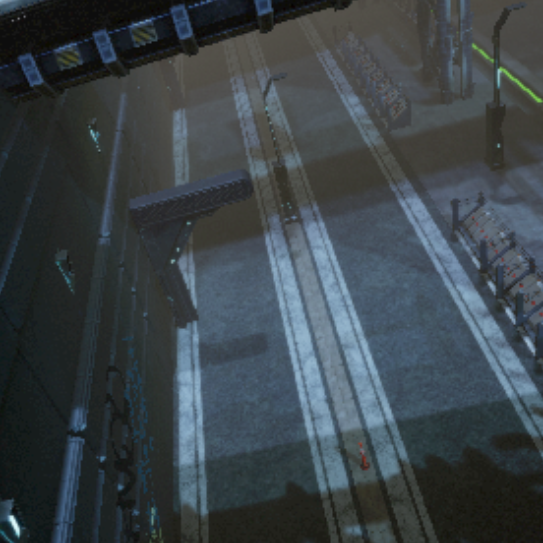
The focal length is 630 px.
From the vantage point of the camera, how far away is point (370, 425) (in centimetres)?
1667

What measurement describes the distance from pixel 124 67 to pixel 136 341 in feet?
23.0

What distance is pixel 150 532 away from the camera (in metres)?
13.5

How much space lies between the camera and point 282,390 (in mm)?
18083

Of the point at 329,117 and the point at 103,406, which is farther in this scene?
the point at 329,117

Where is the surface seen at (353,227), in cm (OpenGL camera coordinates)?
(279, 160, -2324)

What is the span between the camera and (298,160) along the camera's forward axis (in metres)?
27.8

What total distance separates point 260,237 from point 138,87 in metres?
8.11

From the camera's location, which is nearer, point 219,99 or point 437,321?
point 437,321

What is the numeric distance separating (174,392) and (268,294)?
188 inches

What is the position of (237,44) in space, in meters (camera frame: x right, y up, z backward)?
(-2.43, 14.76, -40.82)

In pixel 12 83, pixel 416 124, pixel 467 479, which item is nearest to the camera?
pixel 12 83

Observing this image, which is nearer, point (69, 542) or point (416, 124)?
point (69, 542)

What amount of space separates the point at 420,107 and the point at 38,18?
22077mm

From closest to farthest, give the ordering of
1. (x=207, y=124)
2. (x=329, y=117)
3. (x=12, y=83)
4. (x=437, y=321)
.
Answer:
1. (x=12, y=83)
2. (x=437, y=321)
3. (x=329, y=117)
4. (x=207, y=124)

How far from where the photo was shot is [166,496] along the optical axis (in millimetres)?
15342

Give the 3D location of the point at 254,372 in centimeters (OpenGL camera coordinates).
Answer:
(-59, -300, -1879)

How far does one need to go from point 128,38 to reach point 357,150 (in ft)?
59.3

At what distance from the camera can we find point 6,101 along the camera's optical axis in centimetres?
1062

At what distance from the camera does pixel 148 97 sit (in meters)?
26.9

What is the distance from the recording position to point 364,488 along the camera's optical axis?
15.3 metres

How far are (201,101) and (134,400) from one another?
24632mm

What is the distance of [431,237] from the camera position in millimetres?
21921
